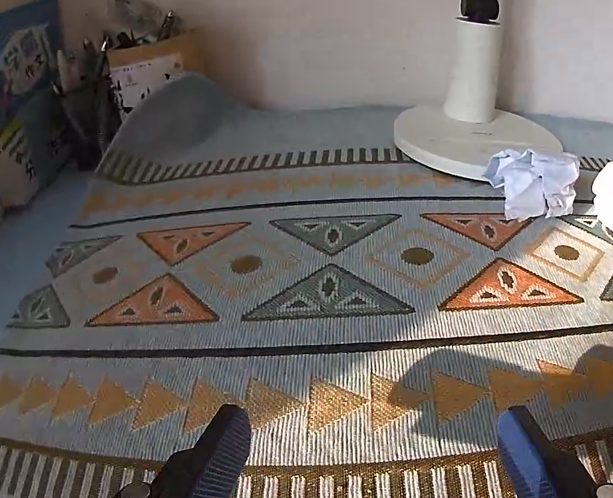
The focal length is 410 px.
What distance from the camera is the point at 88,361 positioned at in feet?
0.634

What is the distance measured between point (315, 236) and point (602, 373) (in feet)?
0.599

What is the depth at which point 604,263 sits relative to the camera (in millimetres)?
211

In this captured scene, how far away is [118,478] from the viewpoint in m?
0.140

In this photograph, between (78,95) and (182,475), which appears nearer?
(182,475)

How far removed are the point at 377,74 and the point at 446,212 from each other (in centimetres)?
22.2

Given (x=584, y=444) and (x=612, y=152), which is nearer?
(x=584, y=444)

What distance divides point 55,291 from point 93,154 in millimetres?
220

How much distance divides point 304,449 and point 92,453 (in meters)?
0.099

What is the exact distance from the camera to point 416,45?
38.7 centimetres

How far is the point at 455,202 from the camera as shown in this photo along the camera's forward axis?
0.900 feet

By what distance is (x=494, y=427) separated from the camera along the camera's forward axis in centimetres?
14.1

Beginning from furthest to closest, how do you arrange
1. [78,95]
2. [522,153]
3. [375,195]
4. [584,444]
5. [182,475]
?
[78,95], [375,195], [522,153], [584,444], [182,475]

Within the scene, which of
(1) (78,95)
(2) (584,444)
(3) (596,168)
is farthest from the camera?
(1) (78,95)

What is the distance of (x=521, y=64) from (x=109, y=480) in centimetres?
50.5

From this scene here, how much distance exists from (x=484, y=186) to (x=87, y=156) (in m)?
0.406

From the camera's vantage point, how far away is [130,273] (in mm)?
249

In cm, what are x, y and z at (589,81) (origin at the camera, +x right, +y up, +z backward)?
(32.4, 21.6, -37.5)

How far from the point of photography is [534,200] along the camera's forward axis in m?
0.232

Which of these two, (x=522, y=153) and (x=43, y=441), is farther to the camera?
(x=522, y=153)

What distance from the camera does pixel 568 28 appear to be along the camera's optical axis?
1.126 ft

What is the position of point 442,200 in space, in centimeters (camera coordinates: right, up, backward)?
(9.5, 3.6, -27.7)

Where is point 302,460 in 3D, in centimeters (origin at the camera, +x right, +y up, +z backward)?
(-0.4, -8.0, -14.2)
